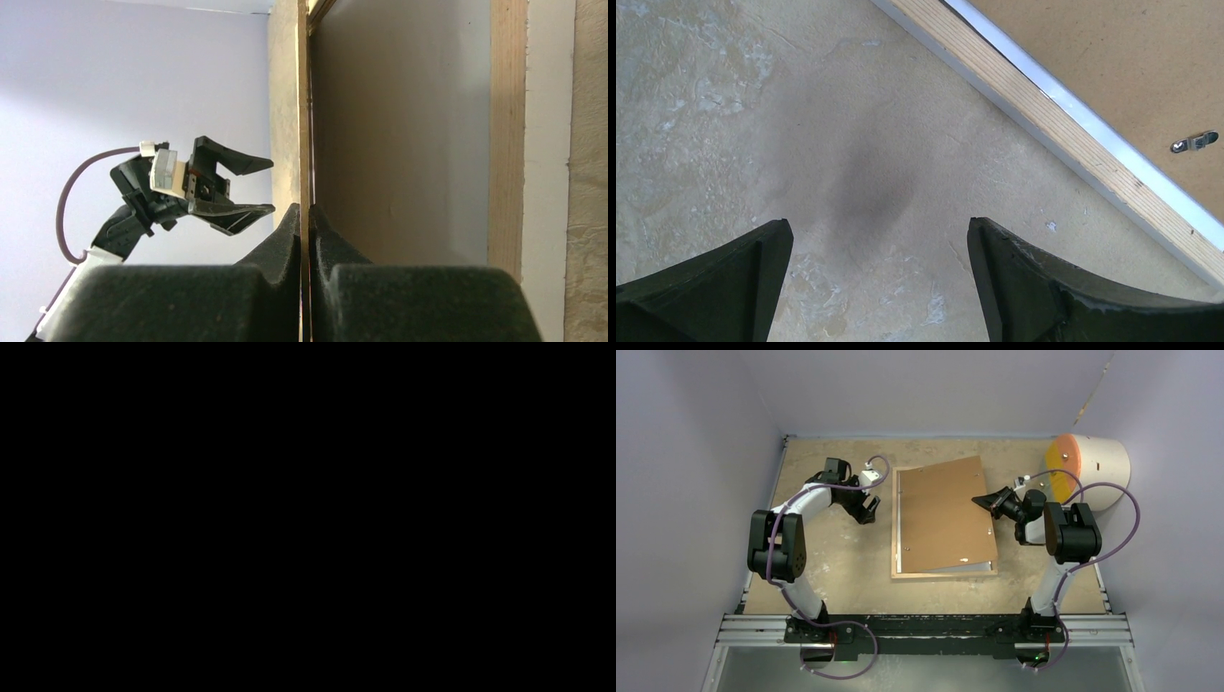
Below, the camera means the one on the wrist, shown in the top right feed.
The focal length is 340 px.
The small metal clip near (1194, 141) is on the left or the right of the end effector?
right
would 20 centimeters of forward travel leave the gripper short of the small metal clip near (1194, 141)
no
